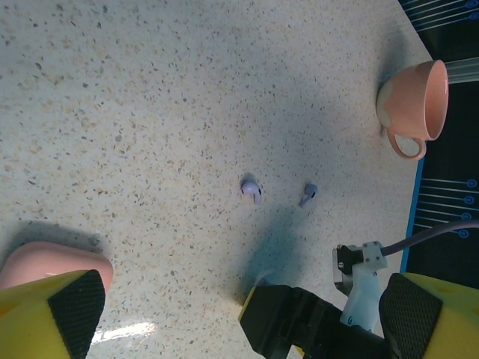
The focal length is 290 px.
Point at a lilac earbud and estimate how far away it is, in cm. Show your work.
Location: (311, 188)
Opposite edges: (302, 207), (313, 184)
Span in pixels = sqrt((313 - 302)^2 + (207 - 184)^2) = 25 px
Real span: about 3.1 cm
Depth = focal length * real span / span in pixels = 290 * 3.1 / 25 = 36.0 cm
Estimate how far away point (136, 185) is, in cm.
21.6
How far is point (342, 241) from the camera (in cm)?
44.0
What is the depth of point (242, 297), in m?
0.305
